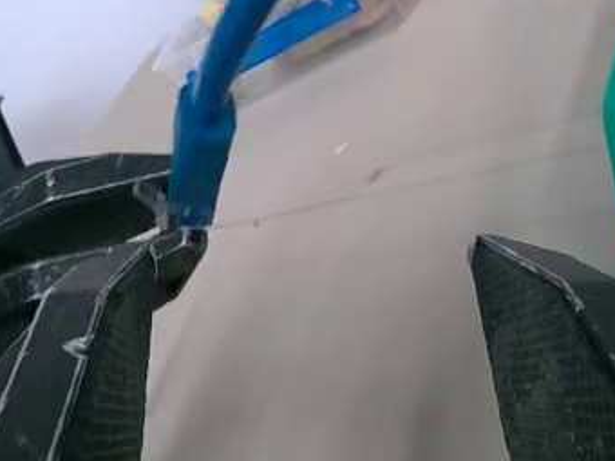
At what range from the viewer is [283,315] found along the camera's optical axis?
0.335 meters

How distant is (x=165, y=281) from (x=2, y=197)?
56 mm

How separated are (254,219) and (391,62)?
133 mm

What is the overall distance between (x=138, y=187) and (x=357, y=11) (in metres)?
0.397

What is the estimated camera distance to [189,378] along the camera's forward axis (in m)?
0.343

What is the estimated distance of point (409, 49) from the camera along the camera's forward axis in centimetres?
44.1

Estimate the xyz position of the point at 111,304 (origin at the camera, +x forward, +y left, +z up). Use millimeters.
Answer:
(76, 21, -8)

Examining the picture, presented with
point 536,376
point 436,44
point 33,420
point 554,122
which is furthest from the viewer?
point 436,44

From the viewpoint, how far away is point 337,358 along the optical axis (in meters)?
0.295

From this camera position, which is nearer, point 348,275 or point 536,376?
point 536,376

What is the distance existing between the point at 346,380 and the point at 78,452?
0.745ft

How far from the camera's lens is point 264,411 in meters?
0.298

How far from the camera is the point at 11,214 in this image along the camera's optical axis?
0.144 meters

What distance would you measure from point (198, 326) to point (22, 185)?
0.769 feet

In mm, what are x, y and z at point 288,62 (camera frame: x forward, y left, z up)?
(535, 15, 127)

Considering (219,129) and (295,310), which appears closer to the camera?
(219,129)

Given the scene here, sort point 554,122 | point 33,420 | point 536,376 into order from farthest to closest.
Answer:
point 554,122 → point 536,376 → point 33,420

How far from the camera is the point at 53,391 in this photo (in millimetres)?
64

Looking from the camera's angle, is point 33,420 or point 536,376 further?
point 536,376

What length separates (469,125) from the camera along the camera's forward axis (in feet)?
1.154

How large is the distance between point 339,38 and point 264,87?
6.5 centimetres

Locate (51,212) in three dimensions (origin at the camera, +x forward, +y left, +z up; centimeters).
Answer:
(13.8, 5.1, 0.4)

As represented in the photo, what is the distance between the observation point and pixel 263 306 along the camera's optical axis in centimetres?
35.0
